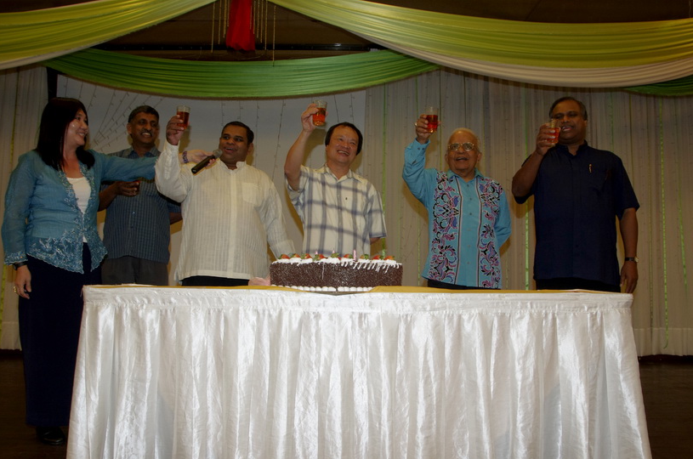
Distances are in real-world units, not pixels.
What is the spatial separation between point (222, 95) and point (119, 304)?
2.57 m

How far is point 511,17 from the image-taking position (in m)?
4.94

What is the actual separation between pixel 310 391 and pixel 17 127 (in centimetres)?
488

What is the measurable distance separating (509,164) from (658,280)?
1713mm

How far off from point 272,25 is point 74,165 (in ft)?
8.07

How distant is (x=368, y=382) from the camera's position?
180 centimetres

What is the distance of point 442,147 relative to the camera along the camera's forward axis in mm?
5610

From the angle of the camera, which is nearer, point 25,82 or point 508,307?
point 508,307

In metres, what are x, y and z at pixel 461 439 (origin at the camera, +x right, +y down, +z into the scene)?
(0.34, 0.61, 1.82)

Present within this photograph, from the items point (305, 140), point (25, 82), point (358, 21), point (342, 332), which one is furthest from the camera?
point (25, 82)

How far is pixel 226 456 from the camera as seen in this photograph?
1775mm

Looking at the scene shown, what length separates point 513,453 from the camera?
5.98 feet

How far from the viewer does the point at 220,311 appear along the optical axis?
1845 mm

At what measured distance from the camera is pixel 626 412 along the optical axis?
1838 millimetres

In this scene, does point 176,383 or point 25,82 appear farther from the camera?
point 25,82

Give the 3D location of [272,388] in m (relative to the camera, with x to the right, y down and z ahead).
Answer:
(-0.22, 0.46, 1.81)

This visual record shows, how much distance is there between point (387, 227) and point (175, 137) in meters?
3.34

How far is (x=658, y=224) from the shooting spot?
18.6 feet

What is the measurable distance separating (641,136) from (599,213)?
3.33m

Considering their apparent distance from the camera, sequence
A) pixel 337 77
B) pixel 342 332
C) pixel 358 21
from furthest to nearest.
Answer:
pixel 337 77, pixel 358 21, pixel 342 332

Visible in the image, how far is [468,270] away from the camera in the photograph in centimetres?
277

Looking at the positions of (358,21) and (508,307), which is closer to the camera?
(508,307)

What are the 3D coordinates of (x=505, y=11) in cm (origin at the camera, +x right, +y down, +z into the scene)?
(123, -169, 480)
